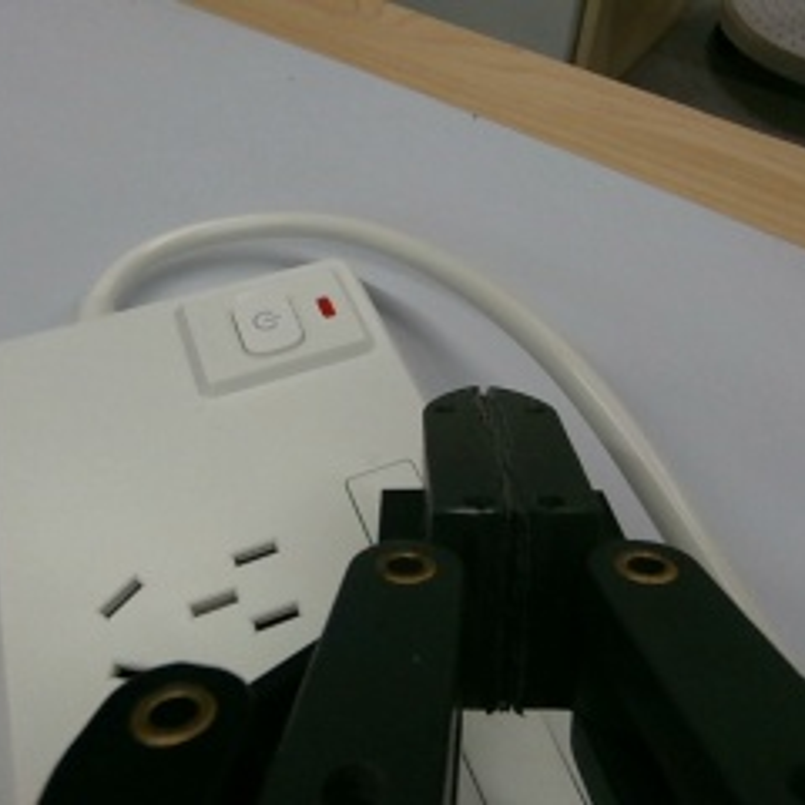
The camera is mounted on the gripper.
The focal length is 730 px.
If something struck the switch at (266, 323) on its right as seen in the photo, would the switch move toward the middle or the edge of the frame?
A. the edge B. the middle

A

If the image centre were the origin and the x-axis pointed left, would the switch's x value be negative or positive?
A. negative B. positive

B

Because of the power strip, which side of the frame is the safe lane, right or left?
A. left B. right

B

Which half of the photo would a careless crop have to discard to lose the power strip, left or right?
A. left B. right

A

